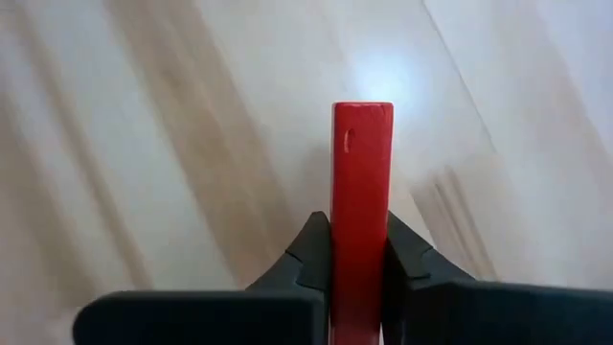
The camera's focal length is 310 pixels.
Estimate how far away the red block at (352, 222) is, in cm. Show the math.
True size: about 1.5 cm
Edge pixels: (330, 222), (387, 223)
Size in pixels = sqrt((387 - 330)^2 + (223 - 222)^2) = 57 px
Distance = focal length * true size / size in pixels = 310 * 1.5 / 57 = 8.2 cm
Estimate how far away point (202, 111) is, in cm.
14.1
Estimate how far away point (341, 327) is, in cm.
8.2
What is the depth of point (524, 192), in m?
0.135
